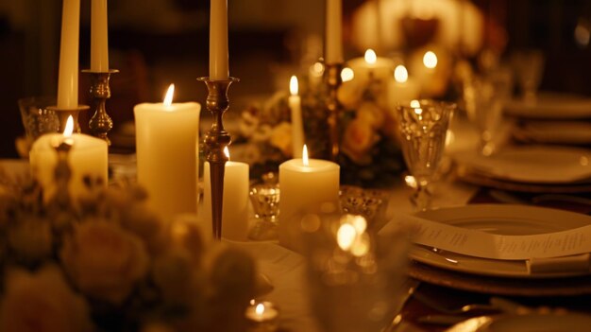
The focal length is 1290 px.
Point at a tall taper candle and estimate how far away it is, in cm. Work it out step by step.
Position in the image: (295, 118)
Edges: (293, 76), (298, 157)
Size in pixels = sqrt((298 - 293)^2 + (157 - 76)^2) = 81 px
Physical size: about 12.0 cm
Distance = focal length * physical size / size in pixels = 1290 * 12.0 / 81 = 191.1 cm
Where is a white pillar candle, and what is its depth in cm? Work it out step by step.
Position in the image: (168, 154)
Edges: (171, 85), (172, 217)
Size in pixels = sqrt((172 - 171)^2 + (217 - 85)^2) = 132 px
Physical size: about 15.6 cm
Distance = focal length * physical size / size in pixels = 1290 * 15.6 / 132 = 152.5 cm
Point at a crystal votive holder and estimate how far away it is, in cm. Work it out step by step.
Position in the image: (264, 211)
Edges: (263, 239), (265, 183)
Size in pixels = sqrt((265 - 263)^2 + (239 - 183)^2) = 56 px
Physical size: about 7.6 cm
Distance = focal length * physical size / size in pixels = 1290 * 7.6 / 56 = 175.1 cm
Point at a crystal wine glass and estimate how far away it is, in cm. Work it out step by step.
Position in the image: (423, 142)
Edges: (420, 210), (425, 100)
Size in pixels = sqrt((425 - 420)^2 + (210 - 100)^2) = 110 px
Physical size: about 15.5 cm
Distance = focal length * physical size / size in pixels = 1290 * 15.5 / 110 = 181.8 cm
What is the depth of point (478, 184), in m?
2.085
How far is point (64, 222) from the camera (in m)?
1.213
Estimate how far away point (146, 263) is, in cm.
117.1
